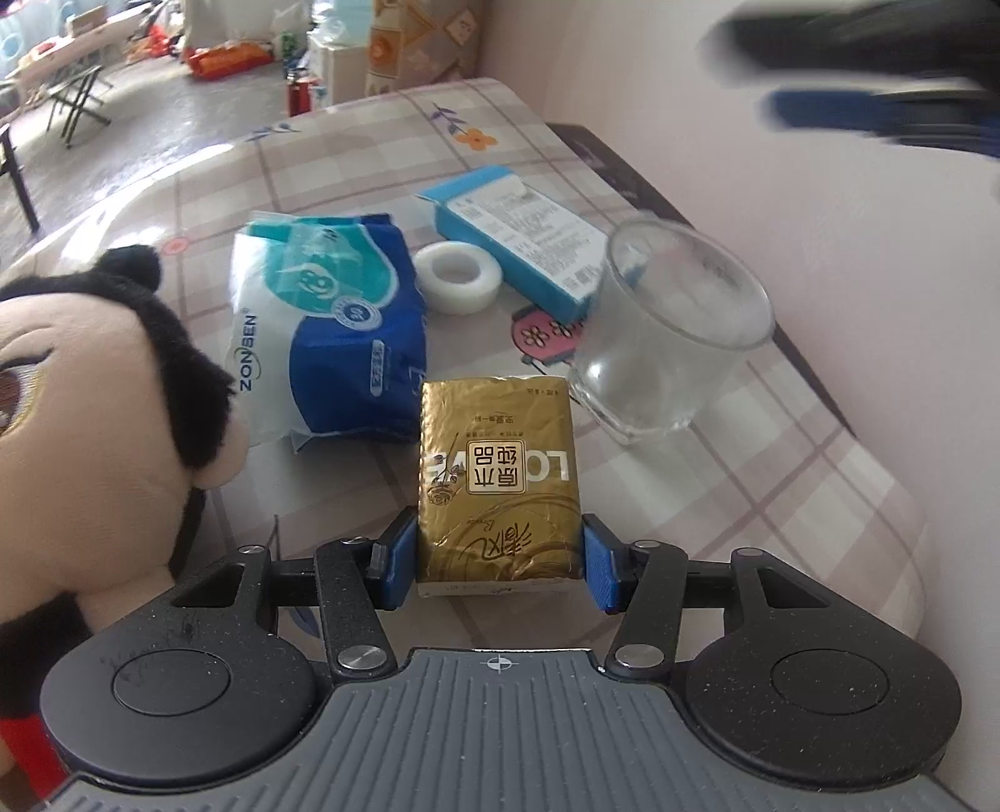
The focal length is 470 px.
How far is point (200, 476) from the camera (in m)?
0.12
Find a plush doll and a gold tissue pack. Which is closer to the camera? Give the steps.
Plush doll: pixel (119, 421), depth ≈ 9.0 cm
Gold tissue pack: pixel (498, 461), depth ≈ 12.4 cm
Comparison: 9.0 < 12.4
Closer to the camera: plush doll
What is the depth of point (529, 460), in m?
0.12
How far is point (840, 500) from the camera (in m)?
0.20
